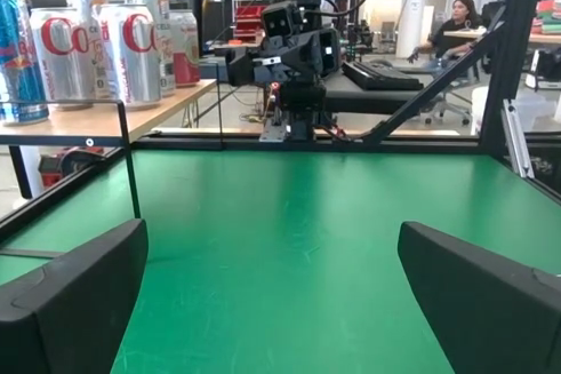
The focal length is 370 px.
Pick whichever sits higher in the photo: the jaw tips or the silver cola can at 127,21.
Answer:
The silver cola can at 127,21.
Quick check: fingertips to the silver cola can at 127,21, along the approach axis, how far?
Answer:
Approx. 358 millimeters.
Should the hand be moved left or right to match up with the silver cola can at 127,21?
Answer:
Left!
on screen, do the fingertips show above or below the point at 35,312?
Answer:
Above.
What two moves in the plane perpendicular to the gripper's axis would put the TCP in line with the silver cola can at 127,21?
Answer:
Left 141 millimeters and up 74 millimeters.
